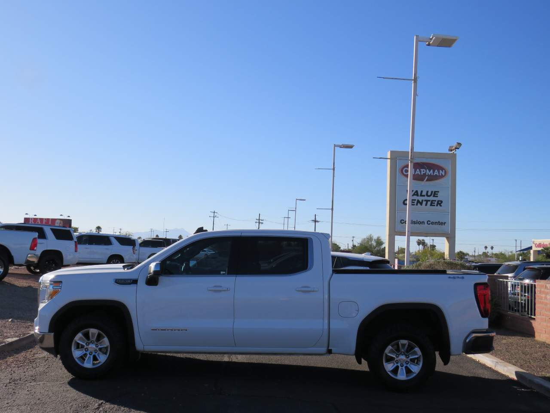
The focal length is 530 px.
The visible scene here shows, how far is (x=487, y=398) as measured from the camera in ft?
22.1

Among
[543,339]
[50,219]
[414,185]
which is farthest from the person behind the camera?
[50,219]

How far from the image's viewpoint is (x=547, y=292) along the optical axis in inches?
421

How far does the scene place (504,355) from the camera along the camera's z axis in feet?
30.3

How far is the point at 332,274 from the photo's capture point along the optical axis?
698 centimetres

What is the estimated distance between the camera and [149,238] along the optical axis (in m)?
34.7

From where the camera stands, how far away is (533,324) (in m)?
11.2

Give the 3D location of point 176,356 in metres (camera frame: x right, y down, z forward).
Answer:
(-1.59, 2.43, 8.60)

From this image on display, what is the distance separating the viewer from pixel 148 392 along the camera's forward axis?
6406mm

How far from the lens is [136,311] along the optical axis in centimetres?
683

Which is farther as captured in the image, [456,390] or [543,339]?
[543,339]

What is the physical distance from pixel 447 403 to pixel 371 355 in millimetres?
1031

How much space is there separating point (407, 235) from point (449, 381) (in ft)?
39.4

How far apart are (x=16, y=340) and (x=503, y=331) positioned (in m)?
9.99

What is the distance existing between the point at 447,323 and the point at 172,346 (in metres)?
3.53

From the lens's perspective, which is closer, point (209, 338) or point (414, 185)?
point (209, 338)

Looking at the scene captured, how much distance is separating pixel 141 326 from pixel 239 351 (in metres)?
1.30

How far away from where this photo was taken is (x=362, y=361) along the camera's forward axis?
873 cm

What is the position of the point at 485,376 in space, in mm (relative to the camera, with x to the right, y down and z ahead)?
(3167, 2558, 8016)

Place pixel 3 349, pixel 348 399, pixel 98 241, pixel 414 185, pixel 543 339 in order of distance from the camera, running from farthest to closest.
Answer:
pixel 414 185, pixel 98 241, pixel 543 339, pixel 3 349, pixel 348 399

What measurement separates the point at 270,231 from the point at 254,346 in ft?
5.06

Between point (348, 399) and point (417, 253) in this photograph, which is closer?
point (348, 399)

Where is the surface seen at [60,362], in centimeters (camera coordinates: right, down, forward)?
(-319, 232, 794)
